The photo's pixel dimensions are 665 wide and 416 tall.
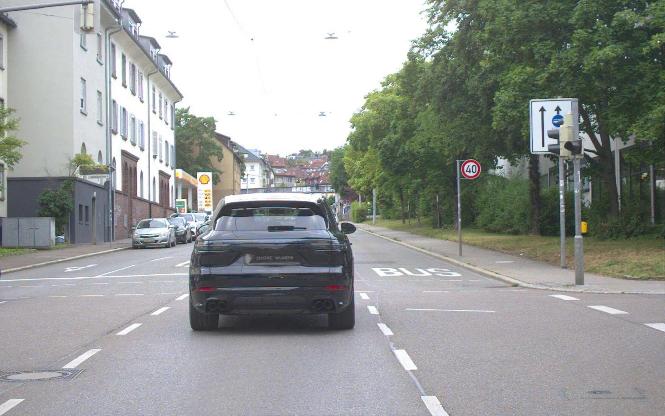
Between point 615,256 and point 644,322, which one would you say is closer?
point 644,322

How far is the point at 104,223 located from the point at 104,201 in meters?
1.12

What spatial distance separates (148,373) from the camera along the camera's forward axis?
35.2 ft

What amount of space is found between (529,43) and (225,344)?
19.7 meters

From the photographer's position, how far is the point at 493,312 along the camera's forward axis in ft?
55.3

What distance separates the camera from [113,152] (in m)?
61.6

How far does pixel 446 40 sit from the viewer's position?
136 ft

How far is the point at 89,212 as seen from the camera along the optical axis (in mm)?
54606

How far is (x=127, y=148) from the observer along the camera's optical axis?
6584 cm

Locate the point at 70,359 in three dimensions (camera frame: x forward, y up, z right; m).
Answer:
(11.67, -1.52, -2.56)

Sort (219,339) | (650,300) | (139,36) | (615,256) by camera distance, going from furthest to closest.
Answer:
(139,36)
(615,256)
(650,300)
(219,339)

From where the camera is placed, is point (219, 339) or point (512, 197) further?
point (512, 197)

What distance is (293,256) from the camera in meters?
13.2

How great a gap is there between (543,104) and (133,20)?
1922 inches

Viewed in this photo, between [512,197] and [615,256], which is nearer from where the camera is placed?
[615,256]

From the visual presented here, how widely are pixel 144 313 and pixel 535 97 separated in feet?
49.5

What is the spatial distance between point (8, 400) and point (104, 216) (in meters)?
50.9

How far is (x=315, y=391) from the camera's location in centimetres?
963

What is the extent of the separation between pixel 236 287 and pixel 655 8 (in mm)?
18318

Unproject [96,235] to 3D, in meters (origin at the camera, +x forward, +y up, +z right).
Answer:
(56.30, -1.51, -11.07)

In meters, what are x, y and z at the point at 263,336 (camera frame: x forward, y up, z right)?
(13.69, -1.52, -0.78)

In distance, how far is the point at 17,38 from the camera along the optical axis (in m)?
53.9

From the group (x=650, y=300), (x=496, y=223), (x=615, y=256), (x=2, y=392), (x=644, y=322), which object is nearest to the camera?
(x=2, y=392)
